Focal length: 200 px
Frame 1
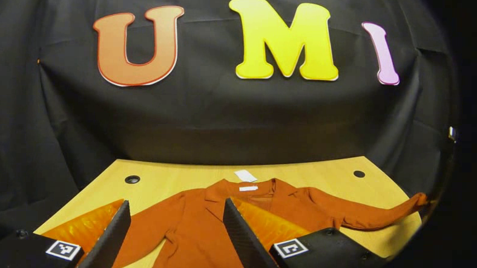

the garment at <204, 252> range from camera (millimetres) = 316
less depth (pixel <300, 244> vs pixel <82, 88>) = pixel <300, 244>
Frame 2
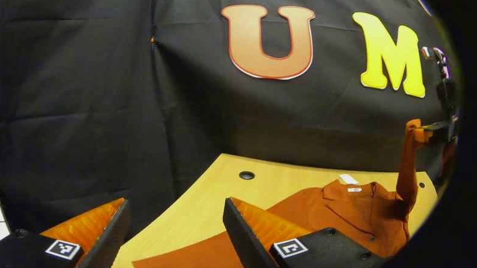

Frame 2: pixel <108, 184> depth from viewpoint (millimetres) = 546
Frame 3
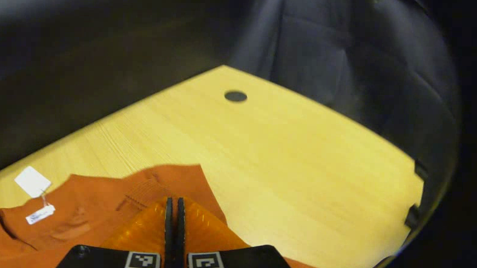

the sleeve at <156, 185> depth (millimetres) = 225
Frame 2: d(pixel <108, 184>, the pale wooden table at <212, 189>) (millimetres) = 375
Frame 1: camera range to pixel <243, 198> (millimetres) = 506
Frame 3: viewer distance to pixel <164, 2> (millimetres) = 232
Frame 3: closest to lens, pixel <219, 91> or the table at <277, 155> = table at <277, 155>
